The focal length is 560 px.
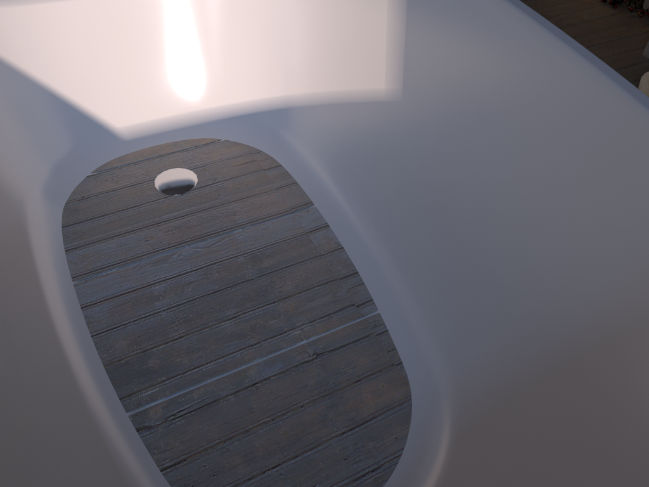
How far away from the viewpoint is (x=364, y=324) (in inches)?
51.7

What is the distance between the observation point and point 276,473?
1.07 m

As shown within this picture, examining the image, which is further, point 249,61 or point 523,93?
point 249,61

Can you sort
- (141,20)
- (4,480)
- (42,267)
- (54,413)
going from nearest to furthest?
(4,480) → (54,413) → (42,267) → (141,20)

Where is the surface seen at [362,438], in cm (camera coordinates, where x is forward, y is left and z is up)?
(112, -8, -39)

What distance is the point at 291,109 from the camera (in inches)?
67.0

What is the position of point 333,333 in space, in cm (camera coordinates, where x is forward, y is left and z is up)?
(129, -2, -21)

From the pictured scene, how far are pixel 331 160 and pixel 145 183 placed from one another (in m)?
0.54

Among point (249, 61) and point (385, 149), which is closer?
point (385, 149)

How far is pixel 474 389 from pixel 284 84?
1.06 meters

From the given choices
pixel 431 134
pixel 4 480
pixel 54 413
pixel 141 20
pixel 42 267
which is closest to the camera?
pixel 4 480

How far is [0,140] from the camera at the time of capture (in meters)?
1.45

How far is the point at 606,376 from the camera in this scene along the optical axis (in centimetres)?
81

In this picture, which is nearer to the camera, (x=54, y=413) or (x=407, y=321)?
(x=54, y=413)

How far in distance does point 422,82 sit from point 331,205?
447mm

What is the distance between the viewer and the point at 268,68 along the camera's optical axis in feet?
5.62

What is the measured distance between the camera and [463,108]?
3.75ft

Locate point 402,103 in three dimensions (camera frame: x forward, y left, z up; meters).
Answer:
(1.32, -0.18, 0.33)

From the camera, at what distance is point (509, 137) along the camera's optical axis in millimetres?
1036

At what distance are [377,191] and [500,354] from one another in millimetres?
544

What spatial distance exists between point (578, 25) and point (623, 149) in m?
1.93

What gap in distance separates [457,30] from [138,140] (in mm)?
1032

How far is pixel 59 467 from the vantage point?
87cm
